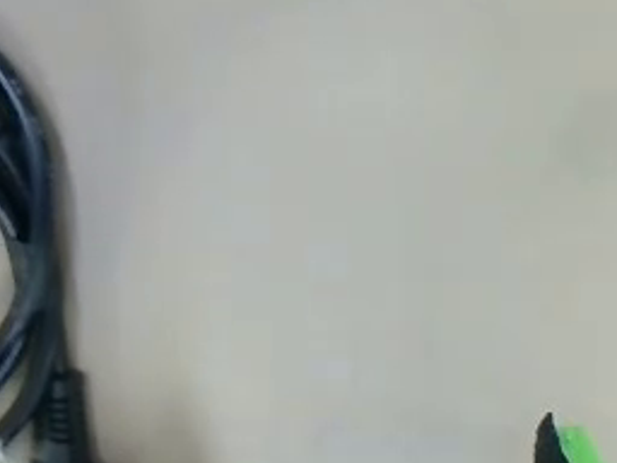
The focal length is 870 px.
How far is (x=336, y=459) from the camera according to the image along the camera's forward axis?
0.253 m

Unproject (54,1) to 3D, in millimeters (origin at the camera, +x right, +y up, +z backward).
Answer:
(-66, 60, -215)

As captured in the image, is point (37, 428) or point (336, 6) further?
point (37, 428)

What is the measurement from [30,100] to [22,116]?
0.013 metres

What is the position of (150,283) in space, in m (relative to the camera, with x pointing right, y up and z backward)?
(-0.043, -0.014, -0.238)

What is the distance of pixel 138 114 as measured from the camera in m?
0.224

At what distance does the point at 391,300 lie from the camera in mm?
237

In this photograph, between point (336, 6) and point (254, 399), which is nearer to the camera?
point (336, 6)

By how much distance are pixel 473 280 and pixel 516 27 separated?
69mm

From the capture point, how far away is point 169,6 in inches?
8.48

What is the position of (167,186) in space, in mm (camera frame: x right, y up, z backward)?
(-37, 12, -230)

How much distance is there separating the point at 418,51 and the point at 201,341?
0.099 meters

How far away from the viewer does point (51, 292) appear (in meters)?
0.227

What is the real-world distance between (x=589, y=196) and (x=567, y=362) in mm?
49

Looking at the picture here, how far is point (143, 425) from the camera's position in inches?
9.90

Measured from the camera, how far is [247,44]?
0.715 ft

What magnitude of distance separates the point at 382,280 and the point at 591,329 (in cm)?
6.2

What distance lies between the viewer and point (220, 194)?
23.0 centimetres

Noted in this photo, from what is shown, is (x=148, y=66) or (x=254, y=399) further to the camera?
(x=254, y=399)

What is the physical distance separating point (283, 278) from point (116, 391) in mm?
61

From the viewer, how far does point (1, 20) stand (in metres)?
0.217
